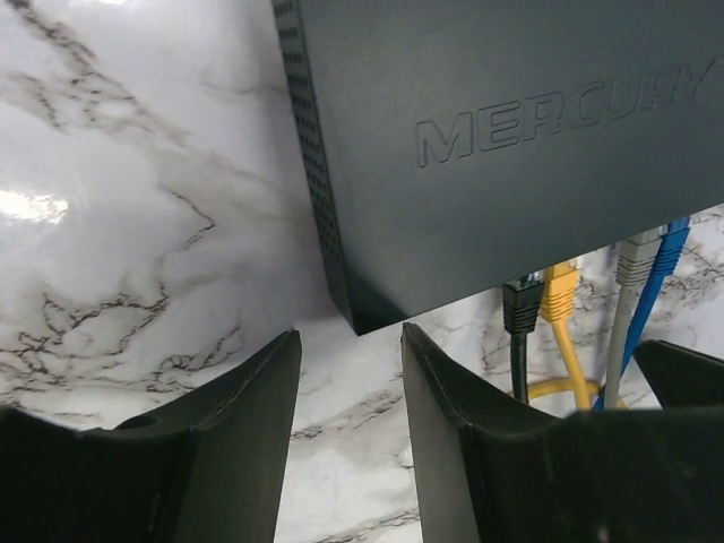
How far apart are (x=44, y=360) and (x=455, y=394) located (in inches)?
4.52

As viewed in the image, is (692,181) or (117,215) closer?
(117,215)

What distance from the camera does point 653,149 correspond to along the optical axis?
14.2 centimetres

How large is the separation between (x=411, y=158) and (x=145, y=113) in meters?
0.07

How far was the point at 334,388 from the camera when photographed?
169mm

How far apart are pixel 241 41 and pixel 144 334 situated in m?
0.09

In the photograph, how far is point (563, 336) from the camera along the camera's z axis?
0.18 m

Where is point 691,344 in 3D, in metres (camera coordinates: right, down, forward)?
(0.194, 0.040, 0.259)

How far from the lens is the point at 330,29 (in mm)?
92

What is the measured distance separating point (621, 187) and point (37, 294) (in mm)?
176

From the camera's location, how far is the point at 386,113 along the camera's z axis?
0.340 feet

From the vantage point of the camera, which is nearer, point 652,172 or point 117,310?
point 117,310

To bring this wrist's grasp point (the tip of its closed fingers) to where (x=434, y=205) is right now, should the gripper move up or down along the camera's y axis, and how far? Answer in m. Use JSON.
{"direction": "up", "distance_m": 0.038}

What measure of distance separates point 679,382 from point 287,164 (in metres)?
0.21

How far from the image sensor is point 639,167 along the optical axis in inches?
5.62

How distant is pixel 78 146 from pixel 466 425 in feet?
0.35

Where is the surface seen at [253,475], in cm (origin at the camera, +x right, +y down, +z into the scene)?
(-2.4, 4.3, 9.6)

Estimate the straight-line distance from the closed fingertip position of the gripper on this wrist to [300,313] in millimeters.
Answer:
17

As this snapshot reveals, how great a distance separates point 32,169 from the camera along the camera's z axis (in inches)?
4.08

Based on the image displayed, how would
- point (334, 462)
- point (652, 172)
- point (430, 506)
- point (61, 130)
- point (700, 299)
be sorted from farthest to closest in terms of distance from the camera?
point (700, 299), point (334, 462), point (652, 172), point (61, 130), point (430, 506)

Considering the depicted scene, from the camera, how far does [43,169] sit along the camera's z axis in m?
0.10

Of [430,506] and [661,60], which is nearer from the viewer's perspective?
[430,506]

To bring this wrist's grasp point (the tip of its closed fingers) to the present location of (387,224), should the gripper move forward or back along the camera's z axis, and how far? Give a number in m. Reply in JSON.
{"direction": "back", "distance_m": 0.032}

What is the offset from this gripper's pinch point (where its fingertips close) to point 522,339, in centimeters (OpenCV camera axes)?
(6.8, 0.6, 2.3)

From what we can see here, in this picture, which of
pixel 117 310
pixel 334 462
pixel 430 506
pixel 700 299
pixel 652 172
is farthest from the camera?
pixel 700 299

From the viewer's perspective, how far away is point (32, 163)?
103 mm

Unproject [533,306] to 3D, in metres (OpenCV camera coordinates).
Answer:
(0.063, 0.011, 0.164)
